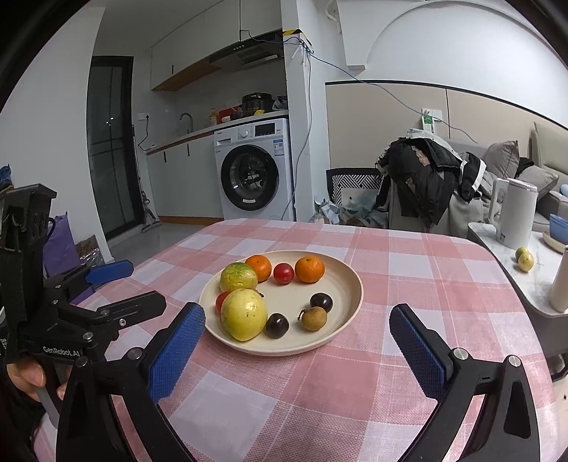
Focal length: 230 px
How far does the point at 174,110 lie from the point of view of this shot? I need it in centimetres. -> Approximately 276.8 cm.
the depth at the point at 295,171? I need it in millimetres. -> Approximately 1806 mm.
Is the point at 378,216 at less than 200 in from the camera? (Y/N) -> Y.
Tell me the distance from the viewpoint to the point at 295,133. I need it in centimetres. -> Approximately 170.9 cm.
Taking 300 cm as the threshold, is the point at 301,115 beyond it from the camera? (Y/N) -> N.
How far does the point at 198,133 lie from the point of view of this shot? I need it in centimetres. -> Approximately 206.5 cm.
